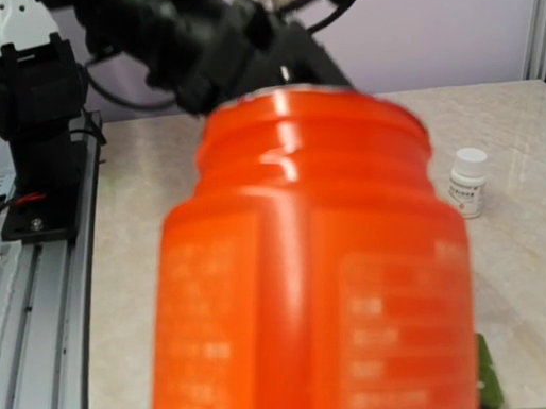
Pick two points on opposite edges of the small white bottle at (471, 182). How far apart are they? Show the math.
Real size ≈ 3.2 cm
Edges: (449, 180), (484, 184)
Size in pixels = √((484 - 449)² + (184 - 180)²) = 35 px
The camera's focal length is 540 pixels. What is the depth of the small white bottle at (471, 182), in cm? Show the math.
Depth = focal length · real size / size in pixels = 540 · 3.2 / 35 = 49.4 cm
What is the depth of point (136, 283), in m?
0.407
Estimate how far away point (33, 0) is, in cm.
44.3
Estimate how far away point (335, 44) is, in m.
0.804
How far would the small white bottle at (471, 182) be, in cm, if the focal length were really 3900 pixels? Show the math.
Depth = focal length · real size / size in pixels = 3900 · 3.2 / 35 = 356.6 cm
